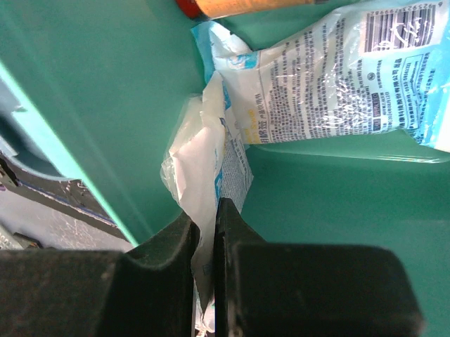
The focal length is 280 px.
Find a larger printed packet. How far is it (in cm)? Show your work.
Position in the image: (366, 70)
Opposite edges: (321, 20), (321, 137)
Size in pixels = 137 - 20 = 117 px
True size ≈ 6.1 cm
Depth = focal length · true size / size in pixels = 280 · 6.1 / 117 = 14.6 cm
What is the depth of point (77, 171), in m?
0.092
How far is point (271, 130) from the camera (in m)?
0.168
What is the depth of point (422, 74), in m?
0.127
